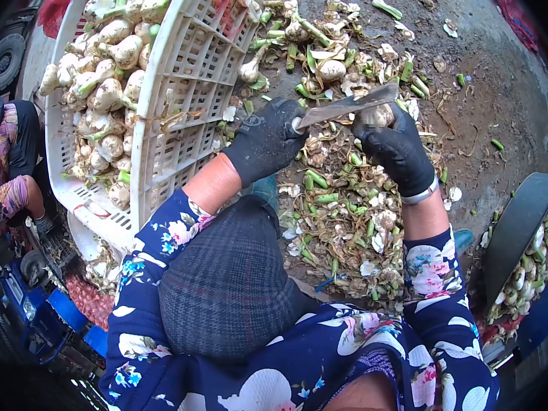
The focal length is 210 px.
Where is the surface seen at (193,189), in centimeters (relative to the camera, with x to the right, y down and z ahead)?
(-9.7, -1.9, 23.9)

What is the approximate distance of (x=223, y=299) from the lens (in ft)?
0.513

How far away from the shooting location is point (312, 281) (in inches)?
25.50

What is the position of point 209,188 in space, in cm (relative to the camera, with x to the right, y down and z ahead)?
(-7.5, -2.0, 23.8)

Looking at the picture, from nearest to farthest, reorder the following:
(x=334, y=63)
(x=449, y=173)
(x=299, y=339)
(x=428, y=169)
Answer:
(x=299, y=339), (x=428, y=169), (x=334, y=63), (x=449, y=173)

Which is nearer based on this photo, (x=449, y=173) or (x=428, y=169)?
(x=428, y=169)

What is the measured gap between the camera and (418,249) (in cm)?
22.6

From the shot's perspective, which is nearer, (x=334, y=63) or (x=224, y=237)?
(x=224, y=237)

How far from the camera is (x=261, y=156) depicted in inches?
9.36

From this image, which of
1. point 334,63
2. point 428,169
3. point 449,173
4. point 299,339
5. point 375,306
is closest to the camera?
point 299,339

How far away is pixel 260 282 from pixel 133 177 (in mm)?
199

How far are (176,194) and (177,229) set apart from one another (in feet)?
0.145

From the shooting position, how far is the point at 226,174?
0.782 ft

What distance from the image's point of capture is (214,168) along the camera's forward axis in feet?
0.791

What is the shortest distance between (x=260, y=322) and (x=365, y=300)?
0.608 m

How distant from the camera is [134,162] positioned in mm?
212

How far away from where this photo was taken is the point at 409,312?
23.1cm

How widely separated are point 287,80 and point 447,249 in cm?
42.7

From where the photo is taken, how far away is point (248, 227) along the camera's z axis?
0.920 ft

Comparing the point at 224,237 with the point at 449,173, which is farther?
the point at 449,173

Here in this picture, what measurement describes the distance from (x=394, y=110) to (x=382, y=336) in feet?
0.800

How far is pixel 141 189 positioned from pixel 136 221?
4.9cm

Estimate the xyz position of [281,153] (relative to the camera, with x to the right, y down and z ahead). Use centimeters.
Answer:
(0.9, -6.2, 24.6)
